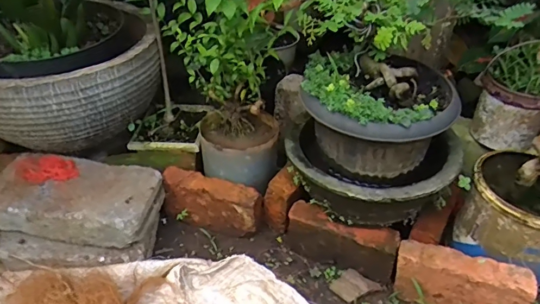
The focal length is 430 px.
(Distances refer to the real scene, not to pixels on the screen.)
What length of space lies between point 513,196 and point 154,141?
0.67 meters

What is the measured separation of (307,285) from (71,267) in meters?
0.40

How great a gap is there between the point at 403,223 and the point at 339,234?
0.10m

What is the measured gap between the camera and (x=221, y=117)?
84.7 centimetres

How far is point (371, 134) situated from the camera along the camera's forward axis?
594 millimetres

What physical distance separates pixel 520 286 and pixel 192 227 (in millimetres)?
566

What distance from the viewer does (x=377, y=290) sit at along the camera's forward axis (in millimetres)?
743

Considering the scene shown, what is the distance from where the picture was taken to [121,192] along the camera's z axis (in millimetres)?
749

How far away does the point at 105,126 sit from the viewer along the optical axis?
2.608 feet

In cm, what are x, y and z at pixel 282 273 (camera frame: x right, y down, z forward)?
(2.3, 21.7, 76.8)

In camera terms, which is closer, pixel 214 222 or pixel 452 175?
pixel 452 175

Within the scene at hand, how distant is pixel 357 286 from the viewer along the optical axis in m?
0.73

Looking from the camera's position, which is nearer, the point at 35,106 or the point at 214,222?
the point at 35,106

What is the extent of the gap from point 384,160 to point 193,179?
0.36m

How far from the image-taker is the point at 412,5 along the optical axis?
0.58 meters

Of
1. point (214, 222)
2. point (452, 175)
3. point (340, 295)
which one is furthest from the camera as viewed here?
point (214, 222)

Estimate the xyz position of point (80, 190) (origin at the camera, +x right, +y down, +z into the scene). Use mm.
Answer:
(-329, 67, 751)

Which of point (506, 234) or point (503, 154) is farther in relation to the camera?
point (503, 154)

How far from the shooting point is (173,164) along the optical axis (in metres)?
0.86

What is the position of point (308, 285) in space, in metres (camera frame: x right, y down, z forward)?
(0.068, 0.236, 0.760)

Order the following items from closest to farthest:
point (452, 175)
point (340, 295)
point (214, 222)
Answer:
point (452, 175)
point (340, 295)
point (214, 222)

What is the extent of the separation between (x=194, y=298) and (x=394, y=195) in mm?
377

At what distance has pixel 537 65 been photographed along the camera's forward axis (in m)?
0.71
